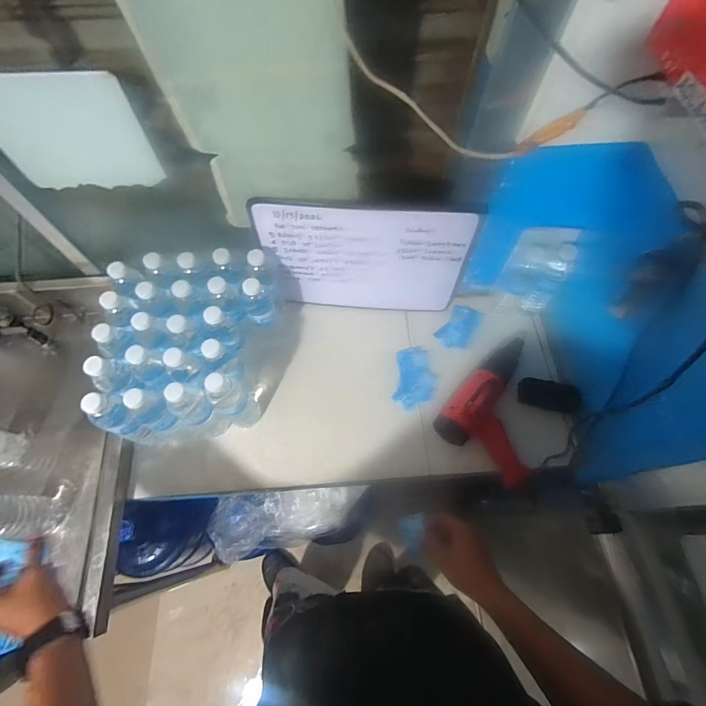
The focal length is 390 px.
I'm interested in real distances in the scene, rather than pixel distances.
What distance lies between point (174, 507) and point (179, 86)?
103.1 cm

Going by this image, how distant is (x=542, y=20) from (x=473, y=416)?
0.57 meters

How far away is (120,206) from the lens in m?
0.71

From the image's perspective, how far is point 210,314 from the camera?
0.65 meters

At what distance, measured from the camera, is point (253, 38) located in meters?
0.44

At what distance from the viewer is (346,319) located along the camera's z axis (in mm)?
871

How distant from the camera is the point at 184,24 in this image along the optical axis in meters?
0.42

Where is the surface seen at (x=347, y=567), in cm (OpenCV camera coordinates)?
(-2.0, 76.5, 138.0)

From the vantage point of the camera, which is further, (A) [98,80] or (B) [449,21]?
(B) [449,21]

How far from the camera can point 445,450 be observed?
0.76 meters

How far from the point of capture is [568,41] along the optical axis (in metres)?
0.44

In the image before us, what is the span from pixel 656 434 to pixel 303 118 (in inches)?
26.34

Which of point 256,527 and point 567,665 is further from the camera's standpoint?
point 256,527

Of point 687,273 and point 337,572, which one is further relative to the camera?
point 337,572

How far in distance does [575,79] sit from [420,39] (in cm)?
35.3

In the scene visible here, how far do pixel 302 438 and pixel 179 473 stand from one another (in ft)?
0.82

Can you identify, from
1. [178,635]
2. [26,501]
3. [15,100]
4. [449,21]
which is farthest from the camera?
[178,635]

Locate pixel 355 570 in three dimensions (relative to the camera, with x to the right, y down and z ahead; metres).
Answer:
(0.010, 0.776, 1.381)

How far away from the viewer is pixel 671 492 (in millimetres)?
1004

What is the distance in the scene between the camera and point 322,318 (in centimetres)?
86.8

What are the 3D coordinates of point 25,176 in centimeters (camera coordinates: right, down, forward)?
(-49.0, -26.4, 57.8)

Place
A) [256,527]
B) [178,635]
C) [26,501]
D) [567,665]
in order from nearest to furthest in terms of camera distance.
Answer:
[567,665] → [26,501] → [256,527] → [178,635]

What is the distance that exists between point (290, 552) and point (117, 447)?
2.847 feet
